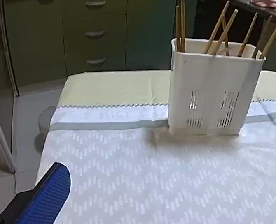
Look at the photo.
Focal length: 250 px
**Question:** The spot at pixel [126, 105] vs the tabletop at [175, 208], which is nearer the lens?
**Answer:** tabletop at [175, 208]

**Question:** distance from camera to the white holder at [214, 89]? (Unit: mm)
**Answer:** 380

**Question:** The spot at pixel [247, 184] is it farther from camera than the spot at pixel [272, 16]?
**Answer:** no

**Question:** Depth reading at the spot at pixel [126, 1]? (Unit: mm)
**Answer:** 1689

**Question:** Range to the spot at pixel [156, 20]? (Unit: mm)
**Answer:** 1861

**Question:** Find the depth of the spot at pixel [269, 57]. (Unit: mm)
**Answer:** 1113

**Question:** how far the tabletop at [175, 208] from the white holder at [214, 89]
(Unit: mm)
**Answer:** 189

